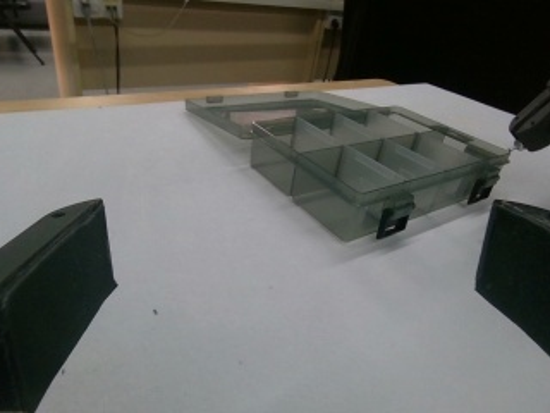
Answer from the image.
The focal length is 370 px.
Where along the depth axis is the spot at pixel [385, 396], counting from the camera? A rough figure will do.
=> Its depth is about 7 in.
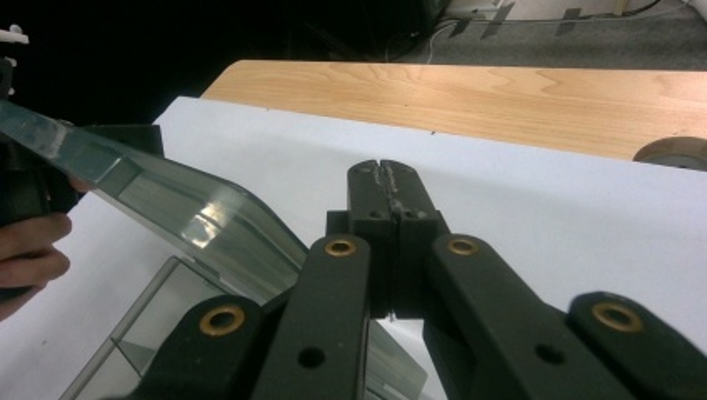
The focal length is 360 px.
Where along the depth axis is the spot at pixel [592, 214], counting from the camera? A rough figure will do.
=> Its depth is about 8 in.
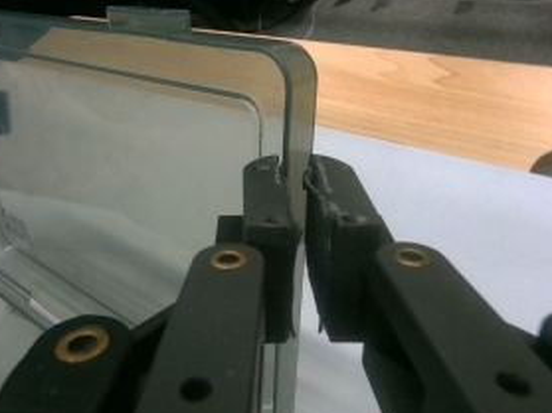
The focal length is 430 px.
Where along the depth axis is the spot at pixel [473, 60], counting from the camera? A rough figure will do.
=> Its depth is about 12 in.
